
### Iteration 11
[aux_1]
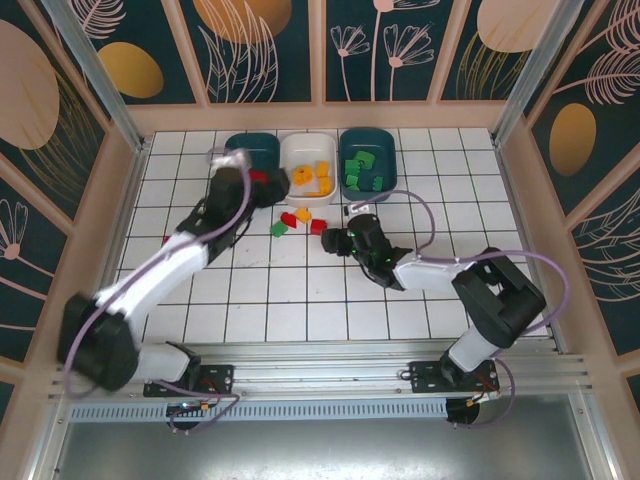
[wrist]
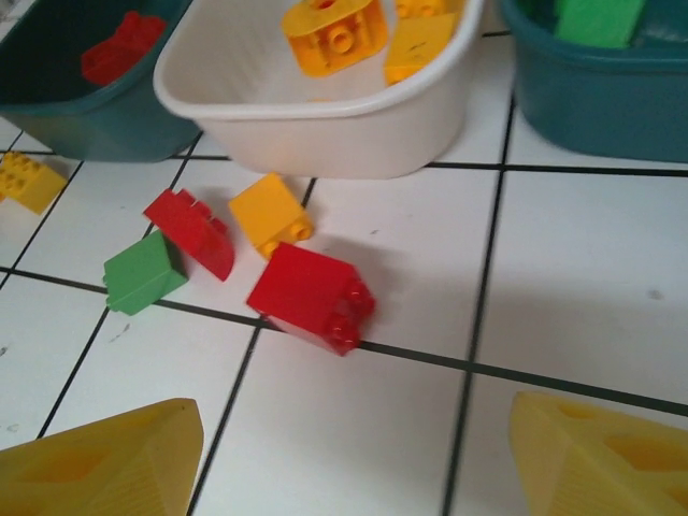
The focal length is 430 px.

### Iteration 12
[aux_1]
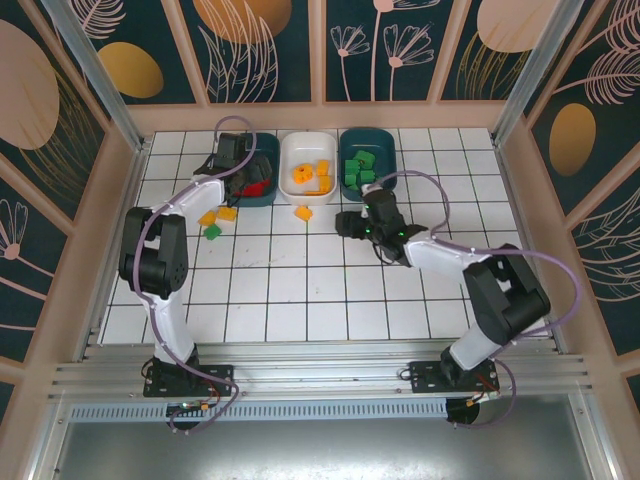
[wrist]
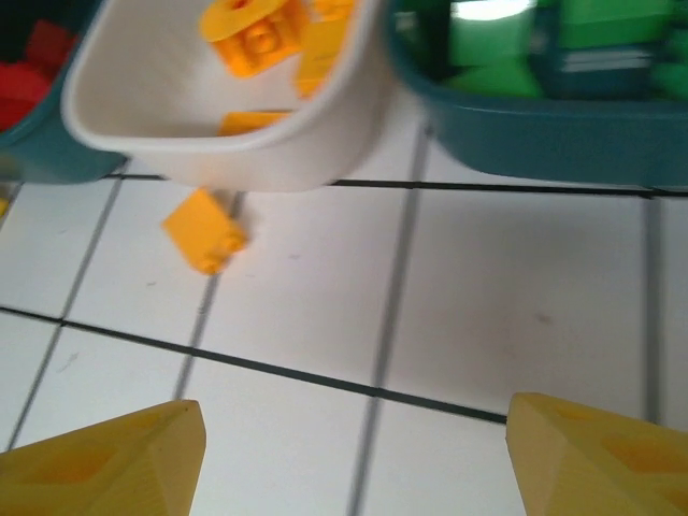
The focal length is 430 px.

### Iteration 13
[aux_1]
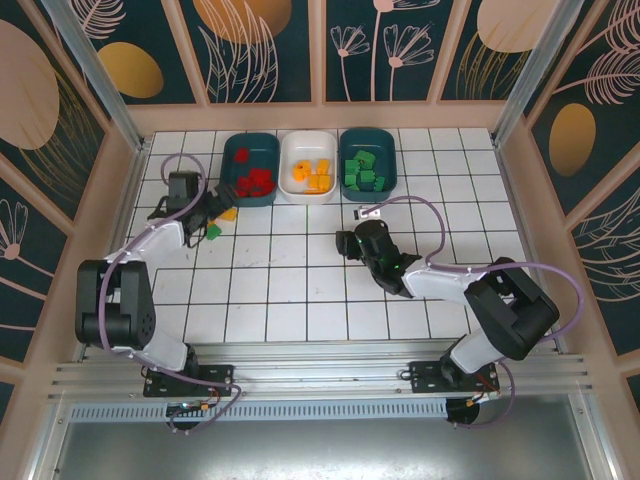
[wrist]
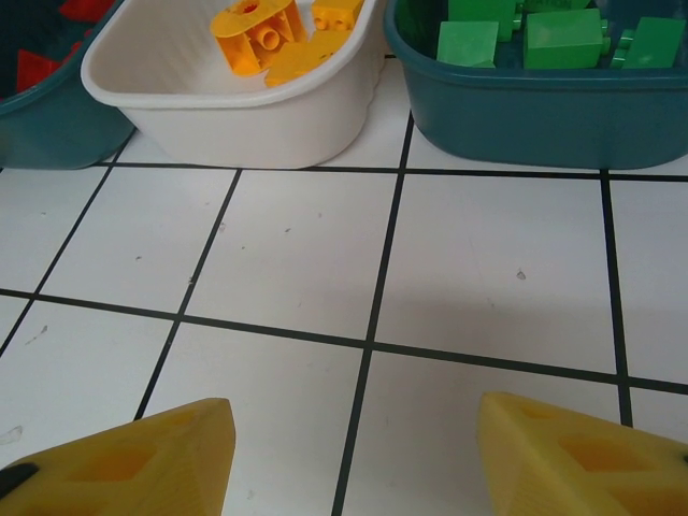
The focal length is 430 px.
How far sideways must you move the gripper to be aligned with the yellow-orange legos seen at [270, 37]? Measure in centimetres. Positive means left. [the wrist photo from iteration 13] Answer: 5.3
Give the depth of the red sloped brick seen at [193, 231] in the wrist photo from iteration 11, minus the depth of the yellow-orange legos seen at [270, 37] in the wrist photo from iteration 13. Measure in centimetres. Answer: -8.5
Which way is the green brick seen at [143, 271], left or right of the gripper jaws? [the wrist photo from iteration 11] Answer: left
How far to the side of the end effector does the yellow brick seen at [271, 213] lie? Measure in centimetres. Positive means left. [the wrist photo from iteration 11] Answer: 4.0
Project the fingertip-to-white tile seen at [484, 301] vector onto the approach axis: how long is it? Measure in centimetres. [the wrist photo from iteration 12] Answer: 8.6
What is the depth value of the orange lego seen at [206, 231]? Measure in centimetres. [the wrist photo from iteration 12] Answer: 22.2
